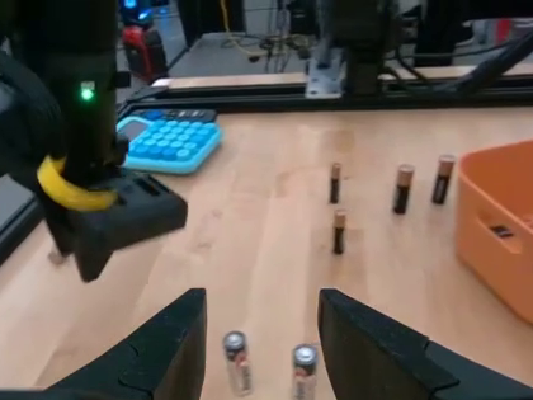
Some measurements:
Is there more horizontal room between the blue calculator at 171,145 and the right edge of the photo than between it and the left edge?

Yes.

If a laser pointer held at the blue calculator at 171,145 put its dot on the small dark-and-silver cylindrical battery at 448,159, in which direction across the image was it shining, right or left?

Right.

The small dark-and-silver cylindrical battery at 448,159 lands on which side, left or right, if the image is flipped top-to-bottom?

Right.

